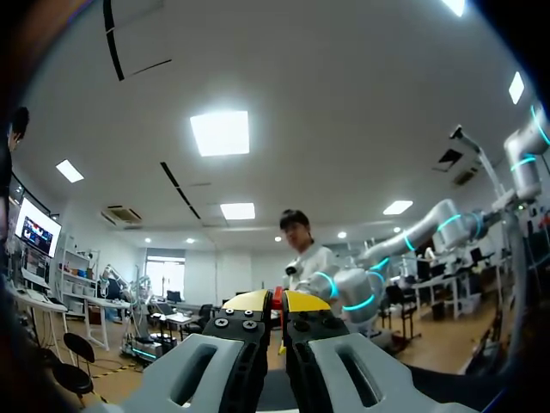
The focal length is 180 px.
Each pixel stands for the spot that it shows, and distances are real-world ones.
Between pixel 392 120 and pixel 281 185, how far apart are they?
71.86 inches

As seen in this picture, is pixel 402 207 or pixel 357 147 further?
pixel 402 207

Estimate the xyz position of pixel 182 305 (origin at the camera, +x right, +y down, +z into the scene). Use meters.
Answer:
(-2.696, 2.578, 4.100)

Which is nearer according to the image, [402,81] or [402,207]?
[402,81]

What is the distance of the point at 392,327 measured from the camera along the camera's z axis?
8.455ft

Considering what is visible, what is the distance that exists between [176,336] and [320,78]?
4825 millimetres

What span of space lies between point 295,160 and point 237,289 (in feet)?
11.626

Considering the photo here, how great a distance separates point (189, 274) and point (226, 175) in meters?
3.433

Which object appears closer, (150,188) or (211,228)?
(150,188)

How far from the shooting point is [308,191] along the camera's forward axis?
2.973 m

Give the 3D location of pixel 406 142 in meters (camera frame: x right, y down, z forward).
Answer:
(1.748, -0.969, 1.927)

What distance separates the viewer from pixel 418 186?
10.029 feet

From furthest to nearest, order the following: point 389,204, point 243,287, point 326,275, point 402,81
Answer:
1. point 243,287
2. point 389,204
3. point 402,81
4. point 326,275

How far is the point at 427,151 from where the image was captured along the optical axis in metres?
2.055

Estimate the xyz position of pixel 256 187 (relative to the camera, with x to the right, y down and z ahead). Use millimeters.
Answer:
(-341, -385, 2715)

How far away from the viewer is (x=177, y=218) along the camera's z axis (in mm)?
3380

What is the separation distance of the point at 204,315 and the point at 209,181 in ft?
7.133

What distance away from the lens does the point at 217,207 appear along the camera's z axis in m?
3.155

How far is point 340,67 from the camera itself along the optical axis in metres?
1.126

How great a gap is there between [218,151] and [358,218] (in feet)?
12.104

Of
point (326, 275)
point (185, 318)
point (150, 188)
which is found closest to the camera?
point (326, 275)

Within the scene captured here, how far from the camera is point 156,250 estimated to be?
4.558 metres

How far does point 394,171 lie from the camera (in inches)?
100.77
